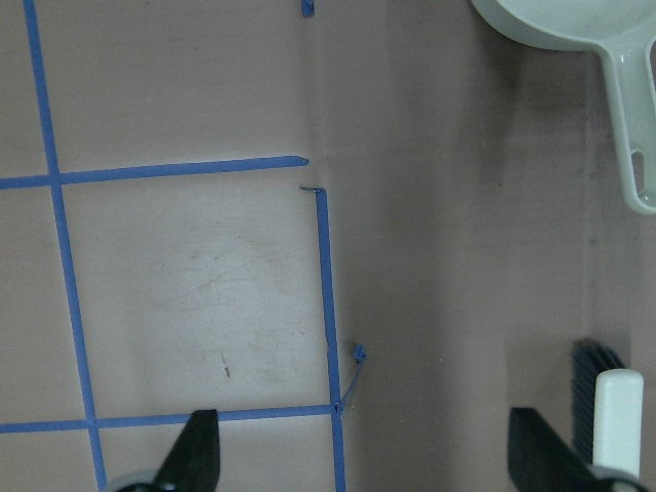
### If the camera rolled a full turn around its lens axis, which side of the image would the pale green dustpan be on, left or right?
right

### Which way, left or right, would I slide the gripper in a photo edit to move it toward the pale green dustpan?
right

